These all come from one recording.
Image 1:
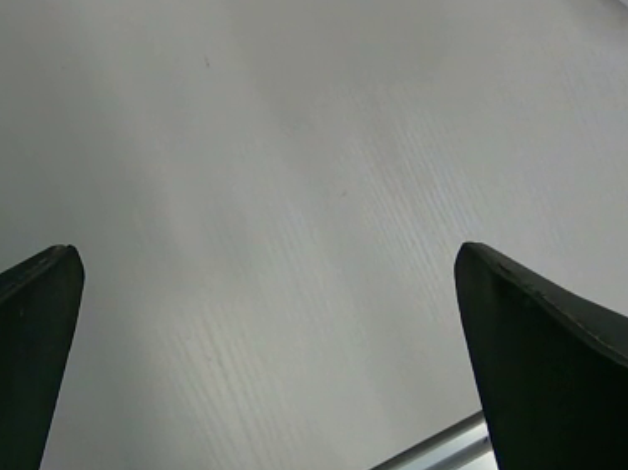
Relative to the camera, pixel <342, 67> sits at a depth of 412 mm.
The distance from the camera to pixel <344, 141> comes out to 414 mm.
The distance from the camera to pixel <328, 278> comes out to 415 mm.
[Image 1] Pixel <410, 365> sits 431 mm from the camera.
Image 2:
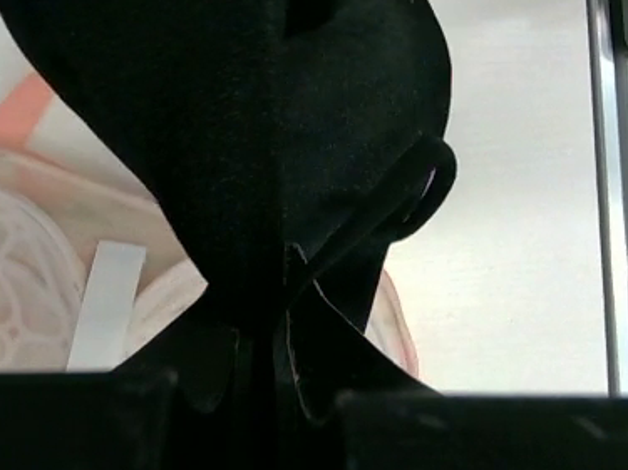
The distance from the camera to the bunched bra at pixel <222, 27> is 104 mm.
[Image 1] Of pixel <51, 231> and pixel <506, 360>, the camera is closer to pixel <506, 360>.
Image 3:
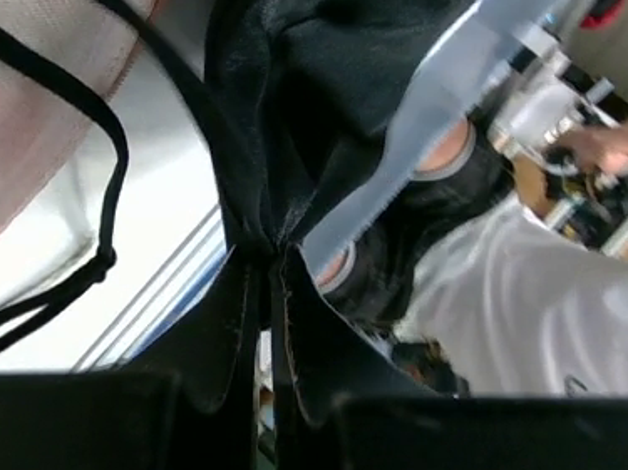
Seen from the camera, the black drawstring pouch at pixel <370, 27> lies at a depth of 138 mm.
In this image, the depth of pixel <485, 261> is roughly 1188 mm.
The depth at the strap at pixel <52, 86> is 115 mm.
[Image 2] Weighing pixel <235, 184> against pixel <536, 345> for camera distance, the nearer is pixel <235, 184>.
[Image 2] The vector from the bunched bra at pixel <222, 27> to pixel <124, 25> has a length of 16 mm.
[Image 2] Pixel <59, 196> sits 326 mm from the camera.
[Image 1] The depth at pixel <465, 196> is 437 mm.
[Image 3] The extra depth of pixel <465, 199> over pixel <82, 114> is 1009 mm.
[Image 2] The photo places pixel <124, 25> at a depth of 101 mm.
